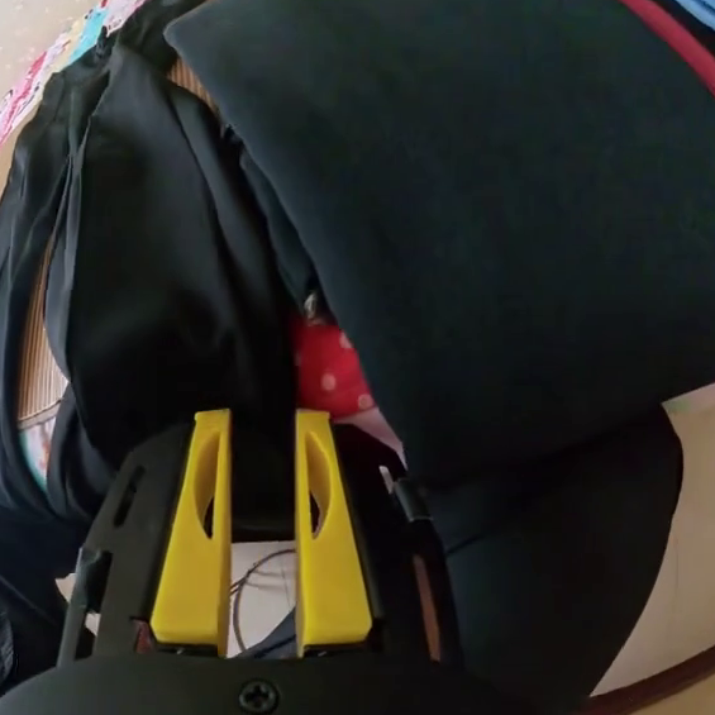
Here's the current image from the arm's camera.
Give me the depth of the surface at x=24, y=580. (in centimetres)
29.1 centimetres
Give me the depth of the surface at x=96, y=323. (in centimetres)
17.2 centimetres
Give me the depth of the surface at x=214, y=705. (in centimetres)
3.0 centimetres
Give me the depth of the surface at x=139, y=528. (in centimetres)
6.1 centimetres
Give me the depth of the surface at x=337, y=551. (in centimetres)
6.9 centimetres
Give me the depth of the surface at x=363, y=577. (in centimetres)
6.4 centimetres
